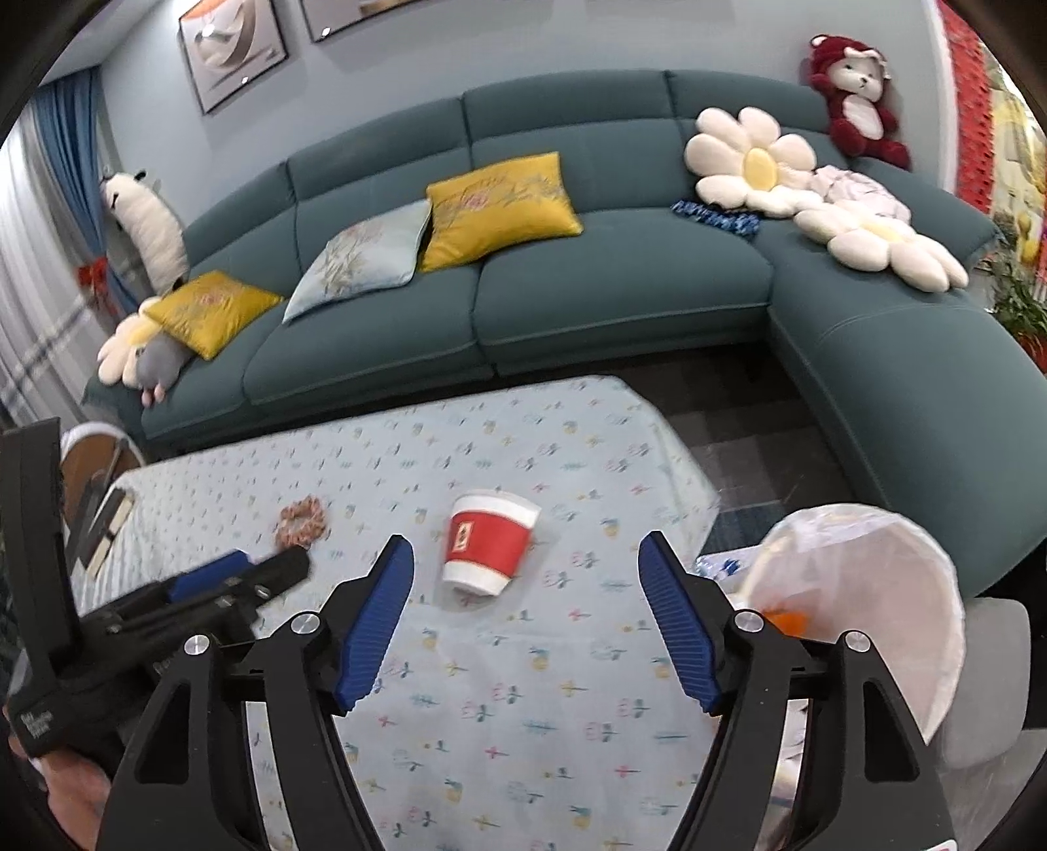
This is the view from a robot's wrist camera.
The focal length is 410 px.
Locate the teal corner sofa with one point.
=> x=589, y=289
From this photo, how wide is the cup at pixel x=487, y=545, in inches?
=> 2.9 inches
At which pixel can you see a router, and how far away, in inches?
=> Not in the image
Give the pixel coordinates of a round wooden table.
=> No round wooden table visible
